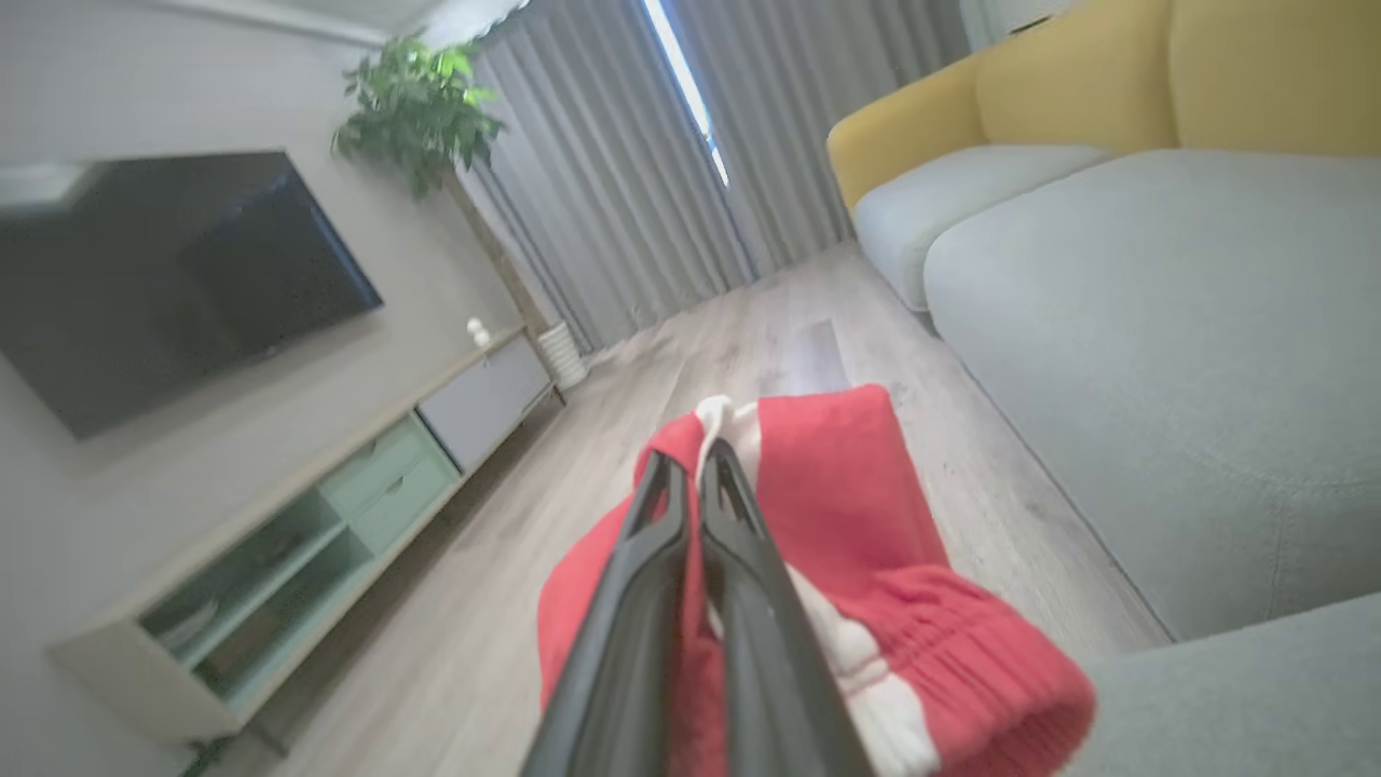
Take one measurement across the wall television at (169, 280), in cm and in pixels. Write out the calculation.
True size ≈ 74.4 cm
Edge pixels: (116, 161), (214, 378)
Size in the image = √((214 - 116)² + (378 - 161)²) = 238 px
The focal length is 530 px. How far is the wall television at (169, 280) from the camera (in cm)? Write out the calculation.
Distance = focal length · true size / size in the image = 530 · 74.4 / 238 = 165.7 cm
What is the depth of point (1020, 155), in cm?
159.5
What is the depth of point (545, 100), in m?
3.254
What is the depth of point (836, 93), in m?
3.004
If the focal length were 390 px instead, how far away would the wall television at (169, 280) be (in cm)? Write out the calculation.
Distance = focal length · true size / size in the image = 390 · 74.4 / 238 = 121.9 cm
